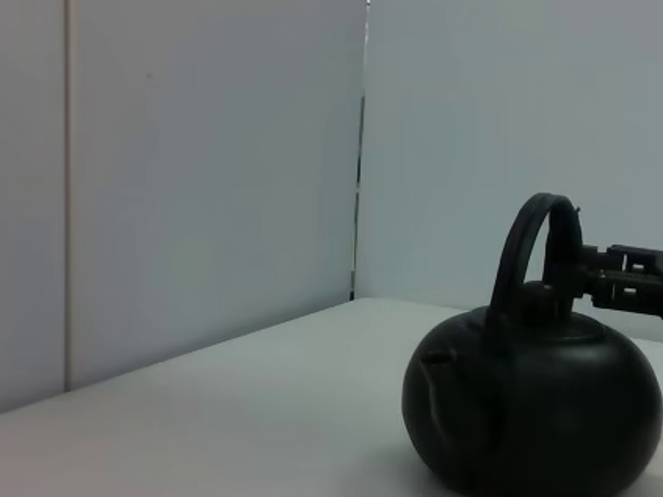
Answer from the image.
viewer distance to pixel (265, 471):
0.521 metres
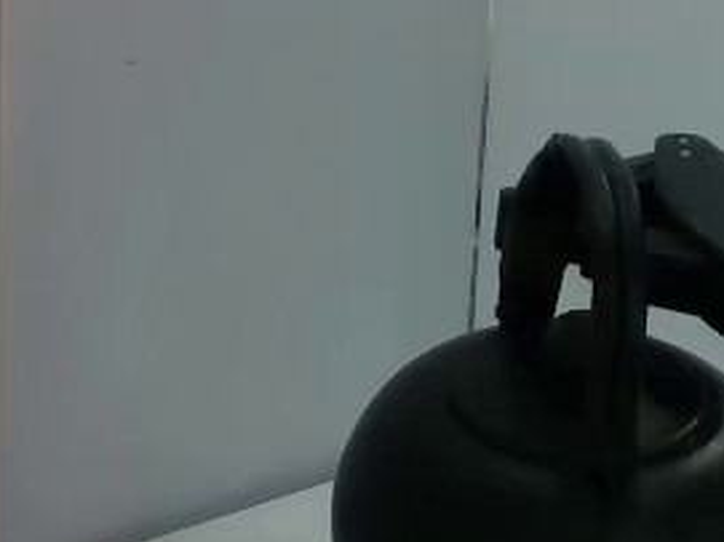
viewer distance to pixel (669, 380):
0.402 metres
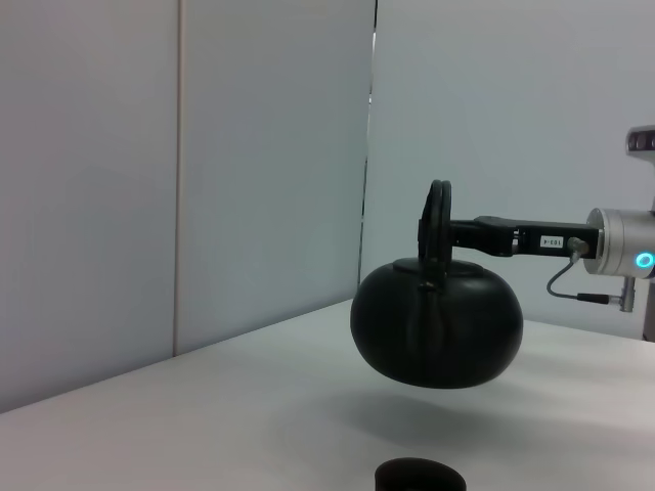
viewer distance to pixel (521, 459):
0.449 metres
